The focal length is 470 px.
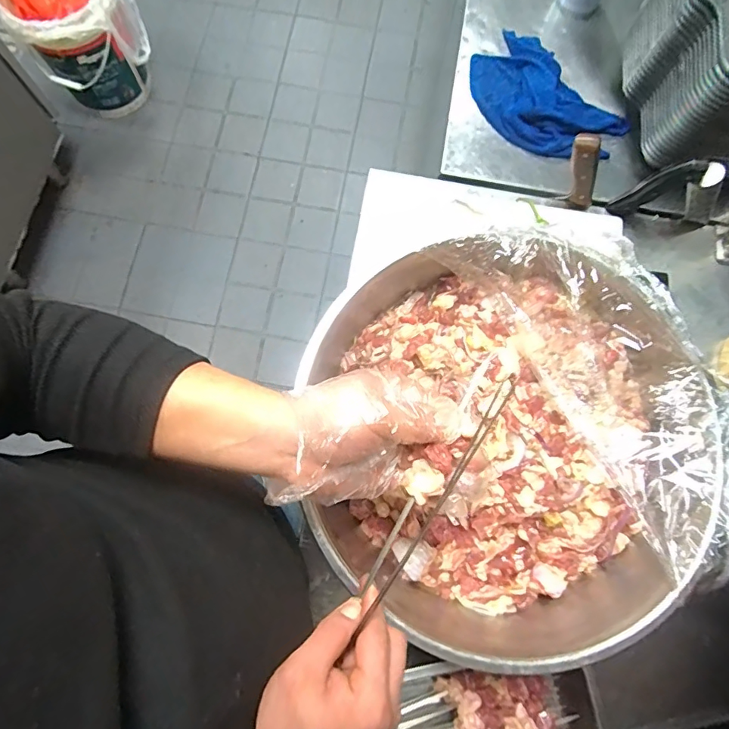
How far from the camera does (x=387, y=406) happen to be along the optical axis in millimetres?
293

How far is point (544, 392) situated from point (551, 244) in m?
0.152

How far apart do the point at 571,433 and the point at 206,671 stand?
386mm

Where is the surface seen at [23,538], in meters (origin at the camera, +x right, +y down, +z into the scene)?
(-0.148, 0.075, 0.202)

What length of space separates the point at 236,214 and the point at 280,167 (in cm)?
24.0

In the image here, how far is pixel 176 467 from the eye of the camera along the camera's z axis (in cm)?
36.4

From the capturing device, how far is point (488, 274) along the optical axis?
481mm

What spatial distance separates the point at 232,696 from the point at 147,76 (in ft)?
6.067

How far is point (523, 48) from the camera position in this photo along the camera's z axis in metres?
0.709

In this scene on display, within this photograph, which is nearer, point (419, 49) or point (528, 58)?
point (528, 58)

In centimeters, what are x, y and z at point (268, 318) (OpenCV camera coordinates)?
(-30.8, -14.7, 149.7)

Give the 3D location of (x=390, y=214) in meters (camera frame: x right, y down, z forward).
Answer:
(0.036, -0.209, 0.648)

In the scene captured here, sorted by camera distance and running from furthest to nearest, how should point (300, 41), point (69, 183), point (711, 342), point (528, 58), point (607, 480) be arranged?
1. point (300, 41)
2. point (69, 183)
3. point (528, 58)
4. point (711, 342)
5. point (607, 480)

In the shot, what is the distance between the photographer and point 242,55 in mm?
1691

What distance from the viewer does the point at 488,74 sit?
0.691m

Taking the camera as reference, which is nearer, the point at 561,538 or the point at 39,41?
the point at 561,538

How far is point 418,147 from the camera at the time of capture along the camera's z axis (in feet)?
5.153

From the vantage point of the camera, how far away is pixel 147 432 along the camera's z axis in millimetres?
316

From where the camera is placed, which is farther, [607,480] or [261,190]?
[261,190]

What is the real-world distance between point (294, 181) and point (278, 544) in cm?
143.3

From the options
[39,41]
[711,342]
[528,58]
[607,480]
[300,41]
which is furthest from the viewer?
[300,41]

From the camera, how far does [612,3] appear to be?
32.31 inches

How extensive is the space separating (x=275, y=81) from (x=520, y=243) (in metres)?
1.584
